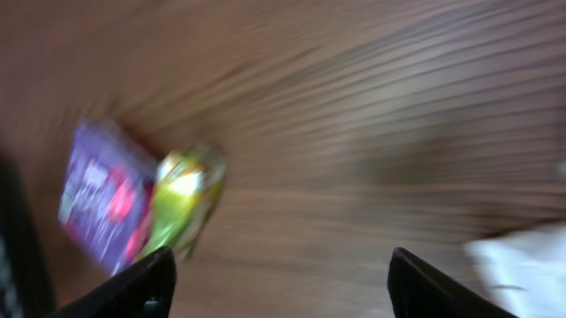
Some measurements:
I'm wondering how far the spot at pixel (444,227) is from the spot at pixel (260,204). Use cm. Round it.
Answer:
Approx. 16 cm.
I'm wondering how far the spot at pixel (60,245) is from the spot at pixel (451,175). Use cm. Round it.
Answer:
Approx. 55 cm.
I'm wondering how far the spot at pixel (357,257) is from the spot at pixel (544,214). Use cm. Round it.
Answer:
Approx. 13 cm.
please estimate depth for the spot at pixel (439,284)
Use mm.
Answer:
Approx. 67 mm.
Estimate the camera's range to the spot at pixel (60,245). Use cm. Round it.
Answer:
Approx. 46 cm.
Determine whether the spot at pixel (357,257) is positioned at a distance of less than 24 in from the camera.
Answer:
Yes.
